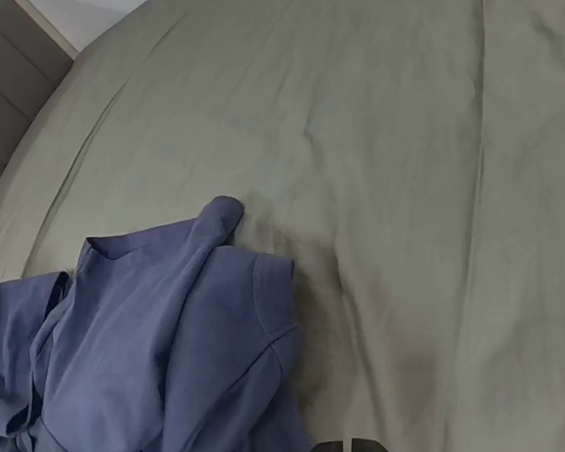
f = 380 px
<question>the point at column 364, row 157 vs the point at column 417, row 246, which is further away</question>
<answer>the point at column 364, row 157</answer>
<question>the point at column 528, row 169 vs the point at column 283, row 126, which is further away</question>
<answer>the point at column 283, row 126</answer>
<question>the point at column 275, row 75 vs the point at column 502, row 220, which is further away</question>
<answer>the point at column 275, row 75</answer>
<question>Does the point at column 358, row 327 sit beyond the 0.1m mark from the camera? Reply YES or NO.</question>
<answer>YES</answer>
